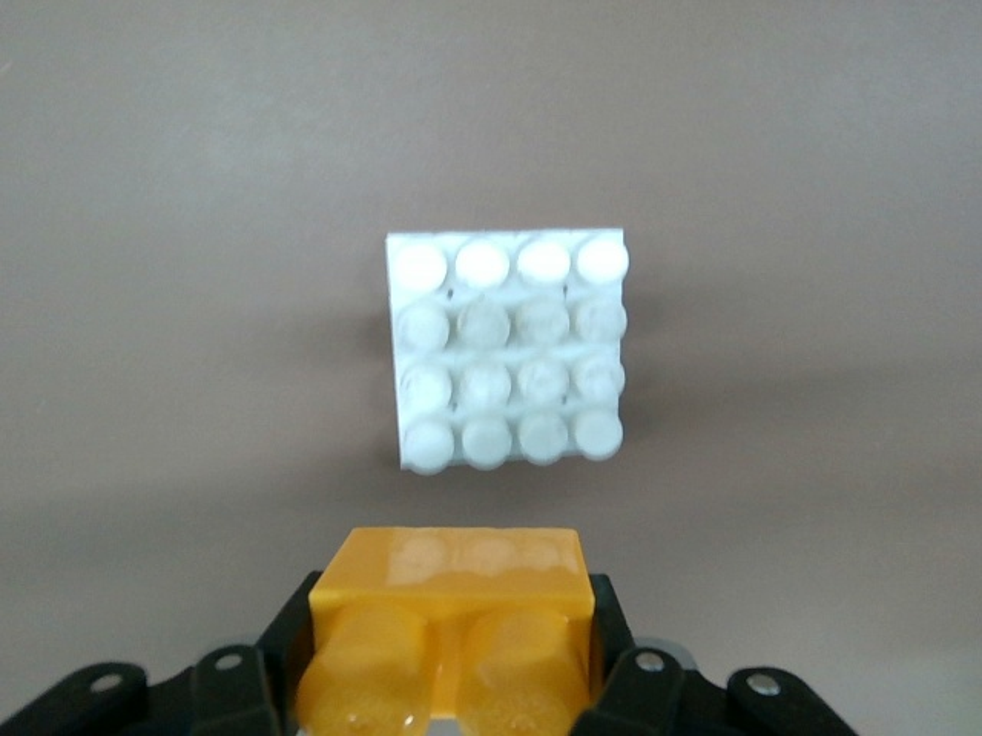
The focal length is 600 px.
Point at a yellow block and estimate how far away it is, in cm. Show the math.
Location: (462, 624)
Endpoints: (315, 631), (588, 631)
Span in pixels = 588 - 315 = 273 px
Actual span: about 6.1 cm
Distance from the camera = focal length * actual span / span in pixels = 600 * 6.1 / 273 = 13.4 cm
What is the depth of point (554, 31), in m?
0.30
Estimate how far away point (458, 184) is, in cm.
31.1
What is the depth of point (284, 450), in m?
0.33
